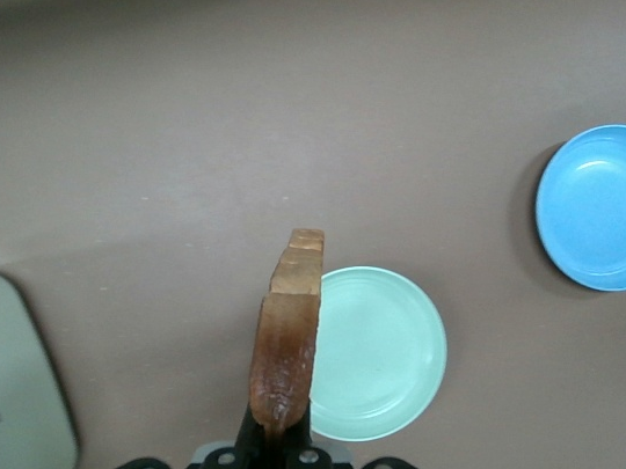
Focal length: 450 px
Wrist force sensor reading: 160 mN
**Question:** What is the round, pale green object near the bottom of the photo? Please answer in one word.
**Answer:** Plate

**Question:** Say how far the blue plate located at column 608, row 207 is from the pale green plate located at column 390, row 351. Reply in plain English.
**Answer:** Around 32.3 cm, point to point.

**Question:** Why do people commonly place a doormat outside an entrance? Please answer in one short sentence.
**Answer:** A doormat allows people to wipe dirt from their shoes before entering.

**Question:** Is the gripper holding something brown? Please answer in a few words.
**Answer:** Yes, it is.

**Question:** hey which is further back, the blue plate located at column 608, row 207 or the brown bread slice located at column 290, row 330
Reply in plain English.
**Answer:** My answer is the blue plate.

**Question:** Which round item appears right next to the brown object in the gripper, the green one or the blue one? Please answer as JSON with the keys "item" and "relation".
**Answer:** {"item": "green round item", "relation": "next to the brown object"}

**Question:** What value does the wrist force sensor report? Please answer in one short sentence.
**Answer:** The wrist force sensor reports 160 mN.

